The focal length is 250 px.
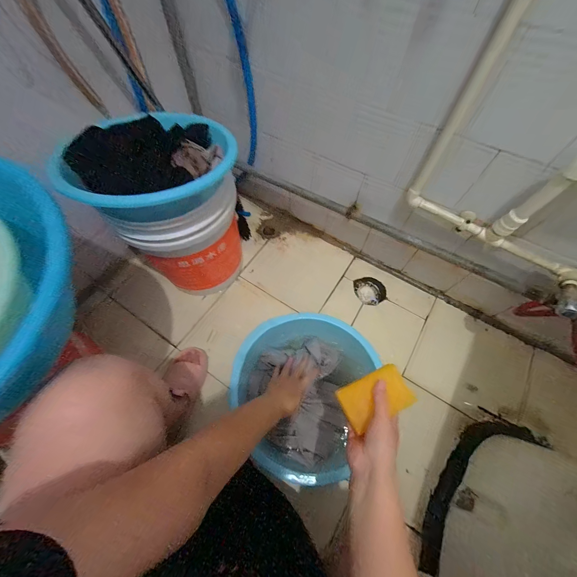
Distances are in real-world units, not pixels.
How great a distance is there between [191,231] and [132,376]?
0.310 m

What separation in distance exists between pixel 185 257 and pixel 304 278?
0.392 meters

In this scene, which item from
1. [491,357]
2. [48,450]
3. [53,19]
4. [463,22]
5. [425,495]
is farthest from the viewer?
[491,357]

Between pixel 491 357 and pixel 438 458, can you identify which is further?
pixel 491 357

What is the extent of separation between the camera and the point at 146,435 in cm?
35.4

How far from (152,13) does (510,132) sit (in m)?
0.824

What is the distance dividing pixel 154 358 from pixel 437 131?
0.875 meters

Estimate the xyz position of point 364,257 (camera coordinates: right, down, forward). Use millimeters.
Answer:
(274, -112, 890)

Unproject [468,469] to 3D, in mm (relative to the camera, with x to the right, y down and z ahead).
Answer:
(438, 440, 601)

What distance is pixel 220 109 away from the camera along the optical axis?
71.6 centimetres

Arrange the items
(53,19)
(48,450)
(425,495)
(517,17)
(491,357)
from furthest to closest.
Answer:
(491,357)
(425,495)
(53,19)
(517,17)
(48,450)

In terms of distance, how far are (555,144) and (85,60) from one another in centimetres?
92.1

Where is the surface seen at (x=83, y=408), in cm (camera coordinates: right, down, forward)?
(-25.2, 14.8, 30.6)

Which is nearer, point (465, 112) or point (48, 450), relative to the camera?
point (48, 450)

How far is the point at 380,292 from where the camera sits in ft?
2.837

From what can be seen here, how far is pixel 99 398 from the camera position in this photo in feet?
1.044

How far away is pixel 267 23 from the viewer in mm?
528

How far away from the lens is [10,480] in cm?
25.4

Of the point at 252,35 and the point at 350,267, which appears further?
the point at 350,267

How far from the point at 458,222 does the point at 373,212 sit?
0.214 meters

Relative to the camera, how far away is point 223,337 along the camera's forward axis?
0.774 metres

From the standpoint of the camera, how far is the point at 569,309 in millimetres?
465

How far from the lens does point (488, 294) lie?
0.766 metres
